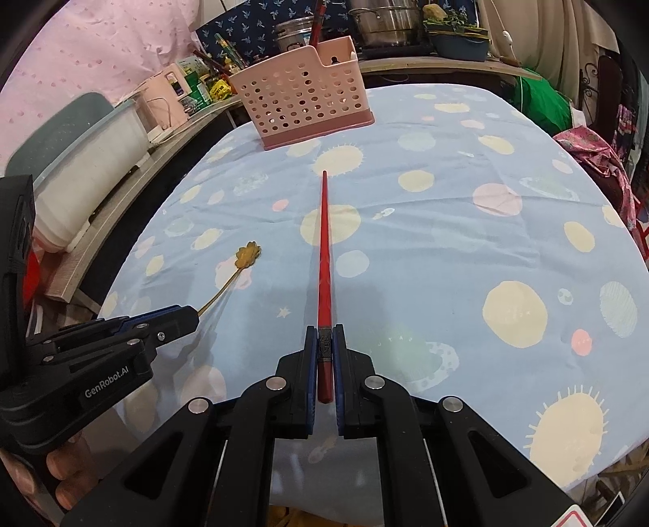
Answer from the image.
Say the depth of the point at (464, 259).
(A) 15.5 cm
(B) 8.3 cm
(A)
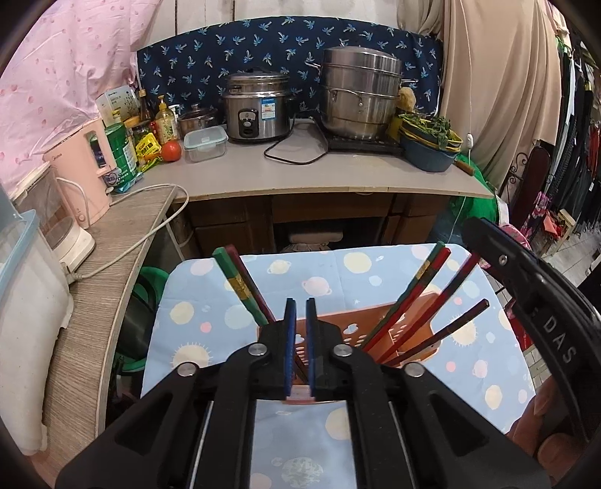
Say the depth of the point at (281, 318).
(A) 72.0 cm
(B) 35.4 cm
(B)
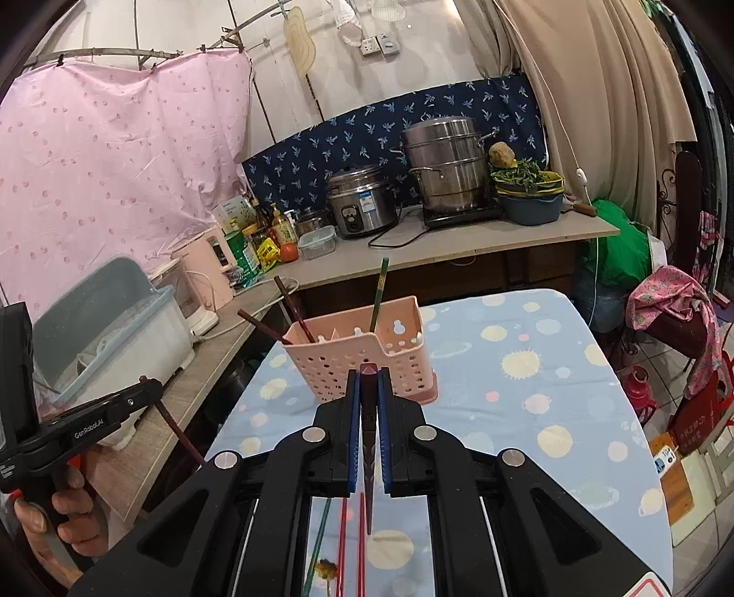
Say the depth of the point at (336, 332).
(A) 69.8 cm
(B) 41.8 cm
(B)
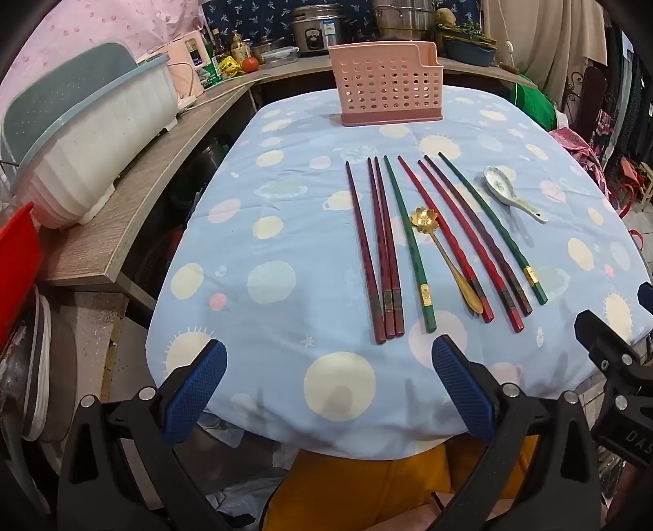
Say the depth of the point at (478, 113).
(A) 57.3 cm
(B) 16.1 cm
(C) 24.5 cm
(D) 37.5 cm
(D)
